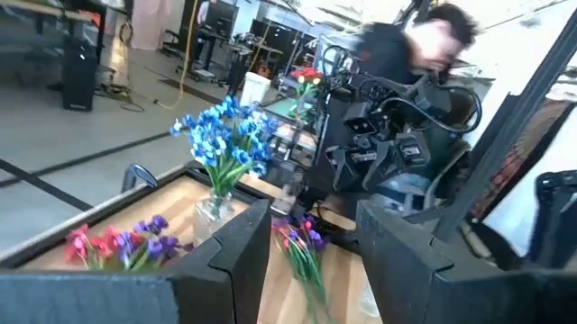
Question: Estimate how far from the lens point (53, 67) is. Answer in m. Just the number.
Answer: 3.28

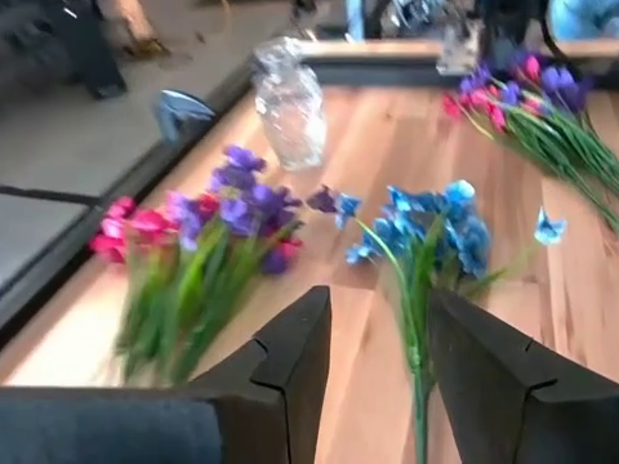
Question: Estimate how far from the lens point (343, 93) is. Answer in m. Just the number.
Answer: 0.61

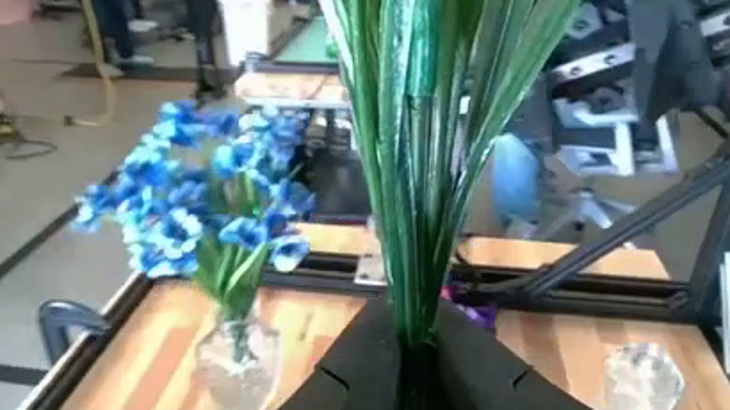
Question: Estimate how far from the lens point (221, 79) is. Answer in m. Just the number.
Answer: 4.54

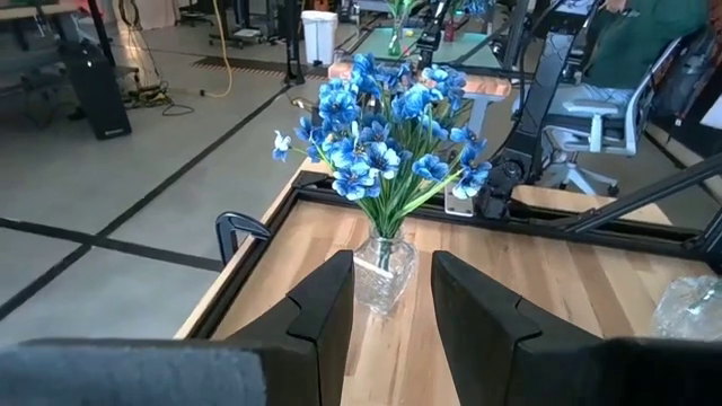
Question: Estimate how far from the lens point (147, 268) is. Answer in m. Just the number.
Answer: 1.72

